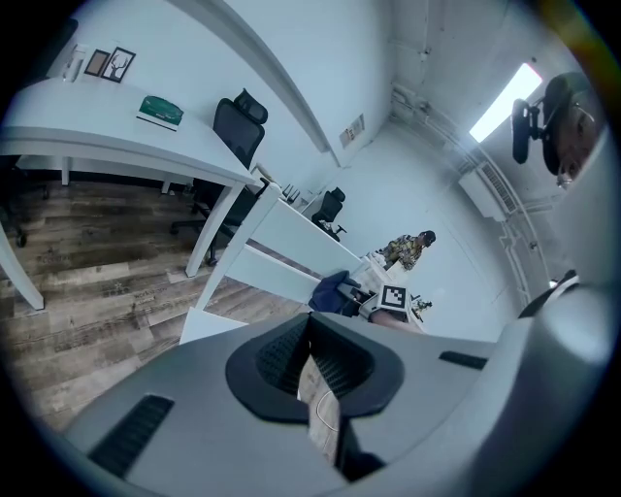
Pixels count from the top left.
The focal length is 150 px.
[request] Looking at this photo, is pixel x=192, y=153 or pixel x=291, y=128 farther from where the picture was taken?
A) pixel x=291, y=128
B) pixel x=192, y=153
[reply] A
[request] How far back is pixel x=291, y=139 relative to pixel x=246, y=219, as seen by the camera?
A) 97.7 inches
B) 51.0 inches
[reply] B
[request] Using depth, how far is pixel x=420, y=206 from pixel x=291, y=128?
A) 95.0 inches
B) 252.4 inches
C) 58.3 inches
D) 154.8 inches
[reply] A
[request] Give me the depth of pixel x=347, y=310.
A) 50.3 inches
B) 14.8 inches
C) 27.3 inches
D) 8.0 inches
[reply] B
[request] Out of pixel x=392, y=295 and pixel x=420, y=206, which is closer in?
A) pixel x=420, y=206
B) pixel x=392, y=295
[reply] B
